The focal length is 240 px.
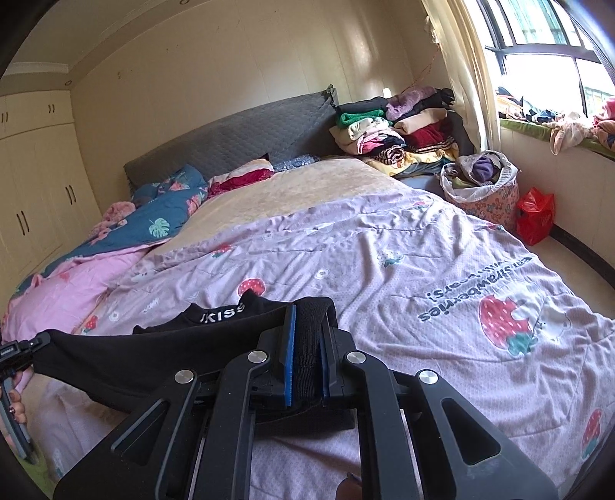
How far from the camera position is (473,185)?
3.611ft

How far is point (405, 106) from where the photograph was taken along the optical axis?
1.395 metres

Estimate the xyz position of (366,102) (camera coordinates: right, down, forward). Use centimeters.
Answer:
(45.8, -112.5, 146.6)

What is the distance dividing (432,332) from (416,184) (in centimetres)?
143.9

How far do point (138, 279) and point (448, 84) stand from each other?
7.730ft

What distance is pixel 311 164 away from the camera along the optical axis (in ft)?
5.617

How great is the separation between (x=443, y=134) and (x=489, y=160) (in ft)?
1.513

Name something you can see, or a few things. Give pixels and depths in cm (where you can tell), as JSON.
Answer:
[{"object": "wardrobe doors", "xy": [34, 184]}, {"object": "collar lettering", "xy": [223, 314], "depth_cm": 40.1}, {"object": "flowery laundry basket", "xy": [488, 189], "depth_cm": 101.2}, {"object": "headboard", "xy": [230, 150], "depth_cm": 184.9}, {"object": "red bag", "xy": [536, 215]}]

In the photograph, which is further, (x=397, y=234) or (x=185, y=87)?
(x=185, y=87)

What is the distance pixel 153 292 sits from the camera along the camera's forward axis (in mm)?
551

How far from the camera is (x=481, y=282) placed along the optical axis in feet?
1.001

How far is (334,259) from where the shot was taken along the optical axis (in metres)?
0.497

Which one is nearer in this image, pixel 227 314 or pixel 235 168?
pixel 227 314

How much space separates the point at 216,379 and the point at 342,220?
0.593 m

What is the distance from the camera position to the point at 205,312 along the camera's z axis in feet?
1.356

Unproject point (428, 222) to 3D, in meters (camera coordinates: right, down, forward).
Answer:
(0.302, -0.073, 0.521)

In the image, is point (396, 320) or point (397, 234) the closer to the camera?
point (396, 320)

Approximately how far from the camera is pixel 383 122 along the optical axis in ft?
4.621
